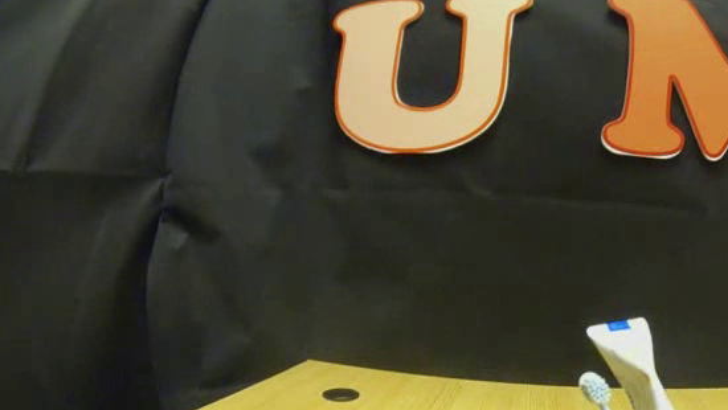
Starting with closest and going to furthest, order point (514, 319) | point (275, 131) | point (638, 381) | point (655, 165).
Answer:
1. point (638, 381)
2. point (655, 165)
3. point (514, 319)
4. point (275, 131)

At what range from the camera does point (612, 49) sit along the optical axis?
50.3 centimetres

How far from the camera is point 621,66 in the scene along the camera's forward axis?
1.636ft

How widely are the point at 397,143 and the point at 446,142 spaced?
74 mm

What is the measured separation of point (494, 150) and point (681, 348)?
0.460 metres

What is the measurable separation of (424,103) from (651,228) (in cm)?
39.2

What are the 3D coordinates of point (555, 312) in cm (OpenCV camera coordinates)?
(28.0, 18.0, 55.9)

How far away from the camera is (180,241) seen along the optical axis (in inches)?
26.32

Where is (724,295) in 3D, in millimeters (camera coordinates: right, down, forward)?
(530, 136, 448)

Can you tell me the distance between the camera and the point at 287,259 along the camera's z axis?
0.711 m

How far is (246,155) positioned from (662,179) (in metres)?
0.641

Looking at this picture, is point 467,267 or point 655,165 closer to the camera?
point 655,165

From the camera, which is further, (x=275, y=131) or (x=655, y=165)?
(x=275, y=131)

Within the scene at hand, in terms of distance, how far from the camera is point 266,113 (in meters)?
0.699

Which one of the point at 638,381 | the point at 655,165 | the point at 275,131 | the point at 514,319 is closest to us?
the point at 638,381

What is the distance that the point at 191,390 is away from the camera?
2.146 feet

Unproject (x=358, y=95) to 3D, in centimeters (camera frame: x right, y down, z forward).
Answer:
(-2.0, -19.3, 65.3)

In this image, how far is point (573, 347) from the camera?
1.813ft

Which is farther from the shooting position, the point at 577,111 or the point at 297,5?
the point at 297,5

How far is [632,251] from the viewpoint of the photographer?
19.99 inches

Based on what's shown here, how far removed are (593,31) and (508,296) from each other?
0.478m

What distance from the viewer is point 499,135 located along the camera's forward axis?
0.572 meters

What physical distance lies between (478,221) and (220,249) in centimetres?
42.0
